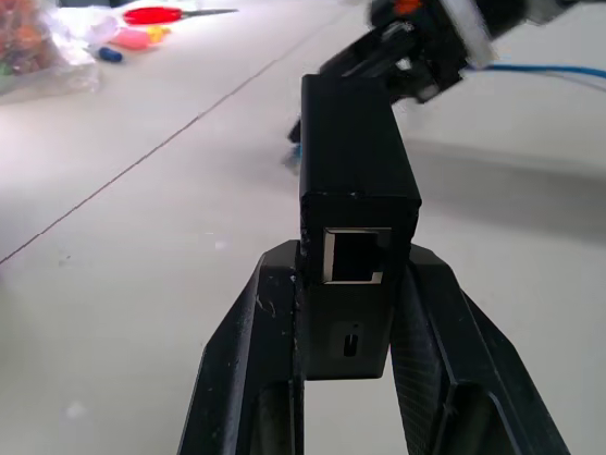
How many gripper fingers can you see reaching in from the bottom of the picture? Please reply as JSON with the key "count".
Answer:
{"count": 2}
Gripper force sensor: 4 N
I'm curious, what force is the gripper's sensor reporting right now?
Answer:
4 N
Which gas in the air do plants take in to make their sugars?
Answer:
Carbon dioxide
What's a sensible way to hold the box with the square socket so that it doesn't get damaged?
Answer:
Grip its sides gently, keeping the socket clear
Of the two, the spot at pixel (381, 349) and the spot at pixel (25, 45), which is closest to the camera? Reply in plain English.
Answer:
Looks like the spot at pixel (381, 349).
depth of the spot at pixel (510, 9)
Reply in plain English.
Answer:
Estimated at 184 millimeters.
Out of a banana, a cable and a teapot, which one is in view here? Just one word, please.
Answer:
Cable
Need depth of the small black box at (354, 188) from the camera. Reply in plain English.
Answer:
The depth is 75 millimeters.
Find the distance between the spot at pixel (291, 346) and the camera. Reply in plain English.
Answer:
About 63 millimeters from the camera.
